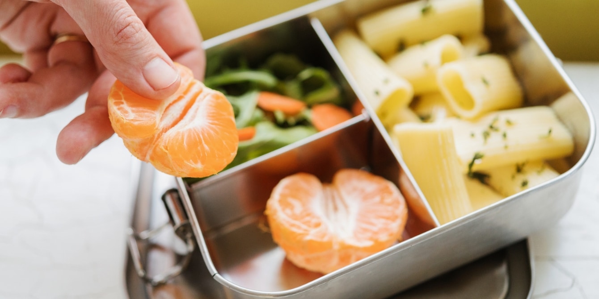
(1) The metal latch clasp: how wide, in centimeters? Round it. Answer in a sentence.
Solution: The metal latch clasp is roughly 3 cm across.
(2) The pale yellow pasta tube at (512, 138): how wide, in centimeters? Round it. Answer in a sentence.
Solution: The pale yellow pasta tube at (512, 138) is roughly 2 cm across.
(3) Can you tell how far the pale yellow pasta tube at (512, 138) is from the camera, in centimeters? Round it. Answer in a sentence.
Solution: Seen from the camera, the pale yellow pasta tube at (512, 138) lies at a depth of 30 cm.
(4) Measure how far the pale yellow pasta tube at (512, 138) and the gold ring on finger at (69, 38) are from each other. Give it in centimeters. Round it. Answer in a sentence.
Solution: In the real scene, the pale yellow pasta tube at (512, 138) and the gold ring on finger at (69, 38) are separated by 18 cm, point to point.
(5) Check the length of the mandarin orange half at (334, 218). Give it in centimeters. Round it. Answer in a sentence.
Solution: Lengthwise, the mandarin orange half at (334, 218) comes in at around 5 cm.
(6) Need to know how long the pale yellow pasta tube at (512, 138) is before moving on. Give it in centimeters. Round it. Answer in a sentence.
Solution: Along its longest axis, the pale yellow pasta tube at (512, 138) measures 5 cm.
